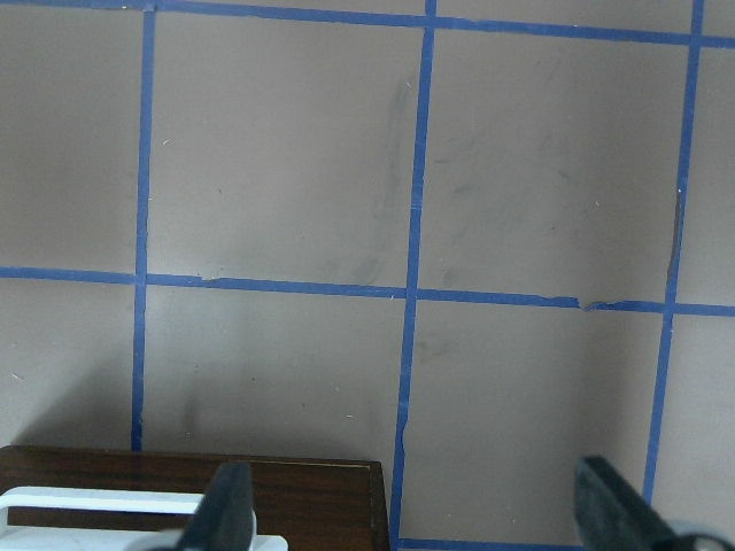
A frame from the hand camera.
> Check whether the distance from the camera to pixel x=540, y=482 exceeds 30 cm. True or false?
true
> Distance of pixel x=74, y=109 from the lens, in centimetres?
46.3 cm
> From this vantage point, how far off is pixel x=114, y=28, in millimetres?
457 mm
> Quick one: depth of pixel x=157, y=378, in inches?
19.1 in
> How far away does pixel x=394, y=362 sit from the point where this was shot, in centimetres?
48.6 cm
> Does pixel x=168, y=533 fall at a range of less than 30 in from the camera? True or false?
true
